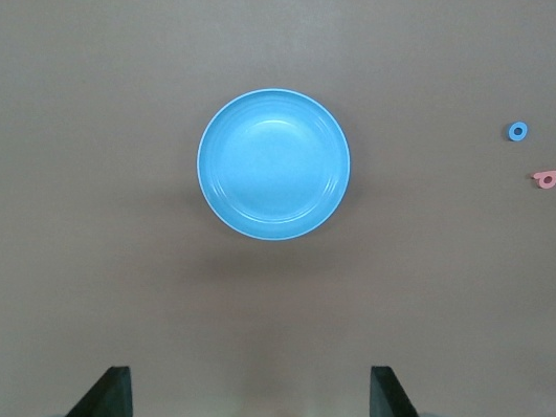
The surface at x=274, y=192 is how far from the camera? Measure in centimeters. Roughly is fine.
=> The camera is 55 cm from the surface at x=274, y=192.
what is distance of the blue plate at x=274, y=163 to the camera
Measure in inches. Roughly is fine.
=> The depth is 21 in.
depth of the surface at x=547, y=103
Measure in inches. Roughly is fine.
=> 21 in, roughly.
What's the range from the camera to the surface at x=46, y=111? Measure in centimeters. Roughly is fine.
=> 52 cm.
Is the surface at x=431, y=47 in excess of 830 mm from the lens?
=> No
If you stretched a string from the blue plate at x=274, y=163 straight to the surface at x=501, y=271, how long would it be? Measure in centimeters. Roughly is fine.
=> roughly 37 cm
